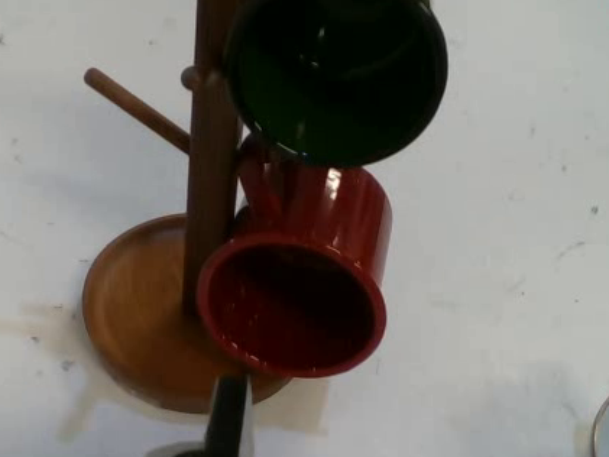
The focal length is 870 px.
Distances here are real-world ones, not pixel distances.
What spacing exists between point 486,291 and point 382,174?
13.0 centimetres

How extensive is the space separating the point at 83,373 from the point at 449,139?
0.35 m

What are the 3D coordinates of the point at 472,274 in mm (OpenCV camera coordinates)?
(114, 31, 600)

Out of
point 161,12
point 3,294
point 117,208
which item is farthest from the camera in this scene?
point 161,12

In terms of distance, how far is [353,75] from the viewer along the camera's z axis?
0.43m

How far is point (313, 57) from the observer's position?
43.3 cm

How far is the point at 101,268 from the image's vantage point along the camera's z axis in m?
0.54

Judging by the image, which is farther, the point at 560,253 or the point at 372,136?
the point at 560,253

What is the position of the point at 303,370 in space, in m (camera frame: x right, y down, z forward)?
(-0.001, 0.079, 0.479)

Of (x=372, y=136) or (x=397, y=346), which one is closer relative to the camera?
(x=372, y=136)

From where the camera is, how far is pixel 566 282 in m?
0.60

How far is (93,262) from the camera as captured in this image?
539 millimetres

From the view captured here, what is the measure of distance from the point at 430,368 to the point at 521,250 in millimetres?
131

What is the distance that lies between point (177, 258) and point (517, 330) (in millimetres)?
224

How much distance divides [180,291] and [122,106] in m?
0.15

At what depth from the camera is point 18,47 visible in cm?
73.0

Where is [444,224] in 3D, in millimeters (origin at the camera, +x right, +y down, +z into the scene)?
(101, -3, 632)

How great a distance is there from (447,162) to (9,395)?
0.37 meters

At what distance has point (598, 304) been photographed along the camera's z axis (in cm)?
59.2

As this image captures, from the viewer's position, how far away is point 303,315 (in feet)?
1.70

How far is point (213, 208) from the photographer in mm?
456

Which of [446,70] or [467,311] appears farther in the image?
[467,311]

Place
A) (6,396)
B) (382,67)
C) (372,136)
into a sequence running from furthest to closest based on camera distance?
(6,396), (382,67), (372,136)
